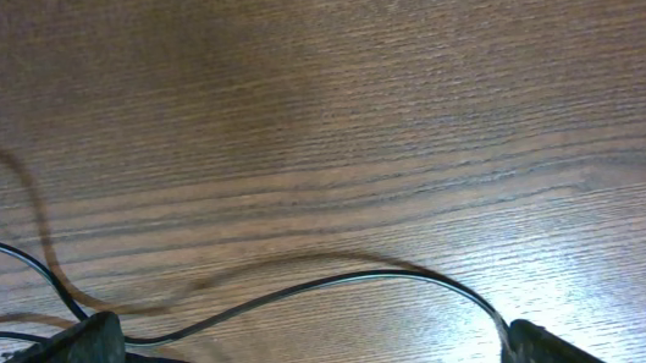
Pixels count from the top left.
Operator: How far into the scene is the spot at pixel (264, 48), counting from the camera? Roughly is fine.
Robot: ~0.16 m
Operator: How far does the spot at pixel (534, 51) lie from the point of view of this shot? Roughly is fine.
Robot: ~0.17 m
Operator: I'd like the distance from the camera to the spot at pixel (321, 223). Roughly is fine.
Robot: ~0.17 m
